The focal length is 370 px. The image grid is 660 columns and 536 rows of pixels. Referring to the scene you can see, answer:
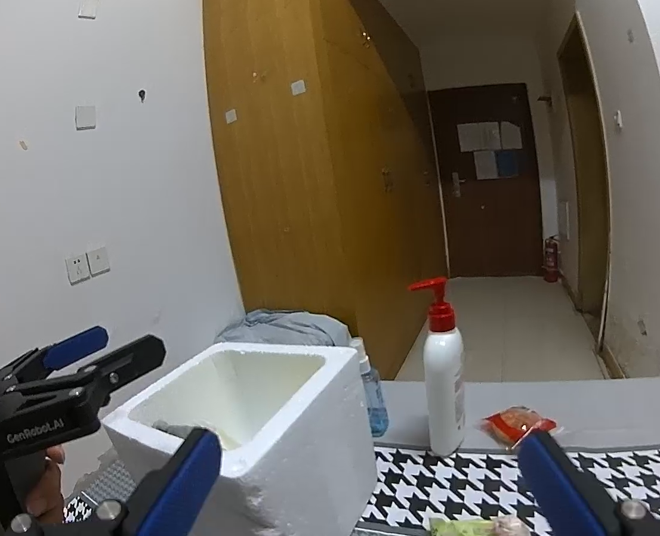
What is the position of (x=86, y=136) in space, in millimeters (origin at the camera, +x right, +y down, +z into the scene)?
(-876, -508, 1042)

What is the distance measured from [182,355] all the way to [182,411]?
3.935ft

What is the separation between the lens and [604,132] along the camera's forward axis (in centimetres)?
145.4

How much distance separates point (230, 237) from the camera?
173.0 cm

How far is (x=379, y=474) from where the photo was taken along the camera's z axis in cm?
35.4

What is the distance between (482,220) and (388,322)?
7.309 feet

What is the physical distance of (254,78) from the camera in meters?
1.47

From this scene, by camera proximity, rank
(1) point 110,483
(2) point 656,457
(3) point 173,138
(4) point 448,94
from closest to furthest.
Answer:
(2) point 656,457 < (1) point 110,483 < (3) point 173,138 < (4) point 448,94

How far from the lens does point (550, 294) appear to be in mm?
2867

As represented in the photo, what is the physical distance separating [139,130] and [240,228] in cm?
66.9

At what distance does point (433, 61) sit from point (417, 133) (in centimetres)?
119.9

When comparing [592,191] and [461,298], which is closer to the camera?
[592,191]

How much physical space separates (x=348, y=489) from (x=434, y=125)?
12.666 ft

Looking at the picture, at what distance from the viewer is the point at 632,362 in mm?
1205

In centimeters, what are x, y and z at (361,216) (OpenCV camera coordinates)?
(14.5, -24.3, 168.8)

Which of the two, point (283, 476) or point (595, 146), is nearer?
point (283, 476)

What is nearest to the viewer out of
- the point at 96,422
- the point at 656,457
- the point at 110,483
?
the point at 96,422

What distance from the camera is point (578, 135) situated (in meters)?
2.06

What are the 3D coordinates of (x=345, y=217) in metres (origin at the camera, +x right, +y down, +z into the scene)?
(0.061, -0.213, 1.522)

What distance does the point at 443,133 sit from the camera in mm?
3541

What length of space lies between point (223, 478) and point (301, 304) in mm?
1475

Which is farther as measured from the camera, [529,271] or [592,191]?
[529,271]

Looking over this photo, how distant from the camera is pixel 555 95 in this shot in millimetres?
2443
